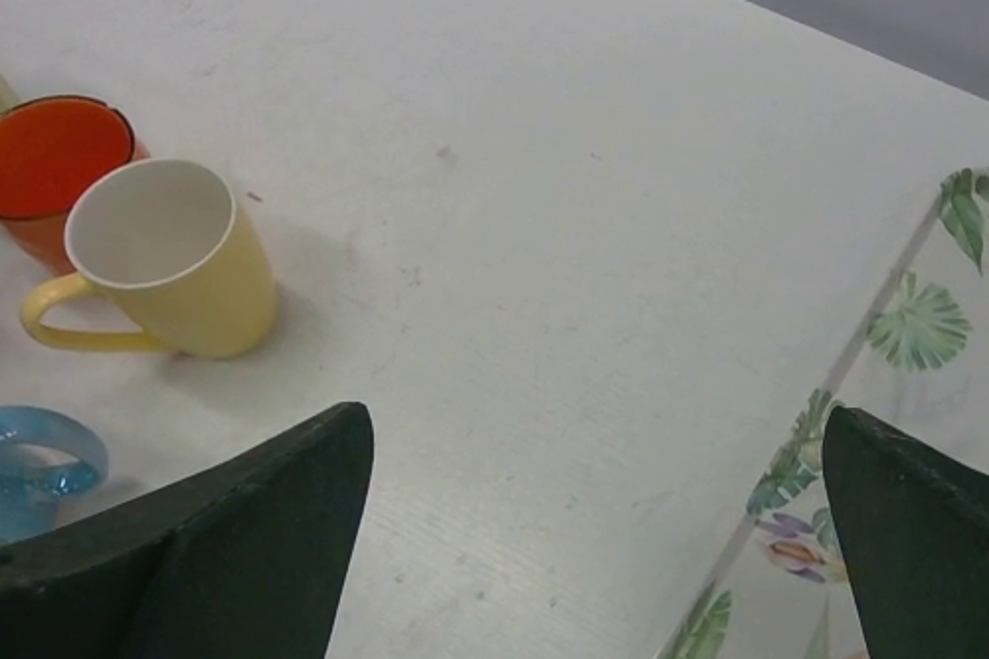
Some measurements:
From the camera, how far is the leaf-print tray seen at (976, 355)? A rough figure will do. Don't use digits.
four hundred seventy-nine millimetres
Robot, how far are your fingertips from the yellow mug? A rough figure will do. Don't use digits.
three hundred seventy-nine millimetres
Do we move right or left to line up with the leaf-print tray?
right
